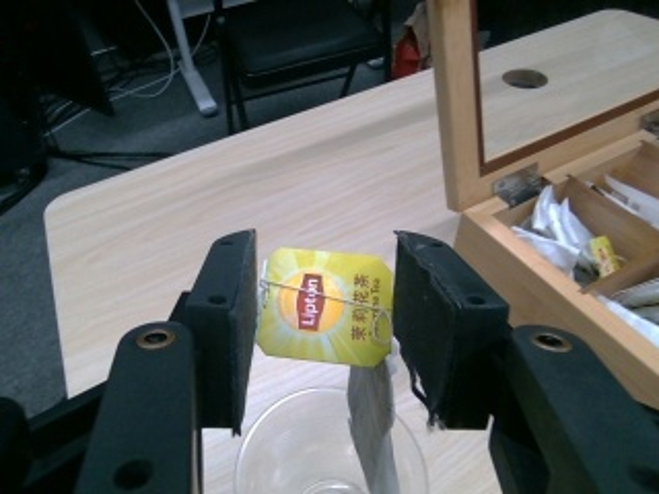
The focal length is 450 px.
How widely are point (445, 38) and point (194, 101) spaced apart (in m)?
1.79

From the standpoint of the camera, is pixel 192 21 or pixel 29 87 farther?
pixel 192 21

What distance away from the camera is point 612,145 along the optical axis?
1.083 feet

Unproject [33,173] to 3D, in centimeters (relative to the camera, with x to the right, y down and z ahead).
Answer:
(-105.8, -26.2, 150.6)

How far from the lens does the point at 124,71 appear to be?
209.6 centimetres

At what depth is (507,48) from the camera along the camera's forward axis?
0.29 metres

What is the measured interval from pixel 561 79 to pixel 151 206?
353 millimetres

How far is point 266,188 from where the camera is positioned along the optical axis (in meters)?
0.43

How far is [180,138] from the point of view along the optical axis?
5.436ft

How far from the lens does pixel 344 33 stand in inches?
46.12

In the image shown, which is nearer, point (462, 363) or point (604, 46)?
point (462, 363)

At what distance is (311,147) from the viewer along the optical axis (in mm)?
475

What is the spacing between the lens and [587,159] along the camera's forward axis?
0.32m

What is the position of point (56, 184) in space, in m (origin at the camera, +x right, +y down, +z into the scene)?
(-0.972, -0.224, 1.507)

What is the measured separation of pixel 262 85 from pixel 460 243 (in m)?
0.96

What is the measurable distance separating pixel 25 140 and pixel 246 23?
849 mm

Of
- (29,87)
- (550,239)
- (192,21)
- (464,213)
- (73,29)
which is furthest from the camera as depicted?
(192,21)
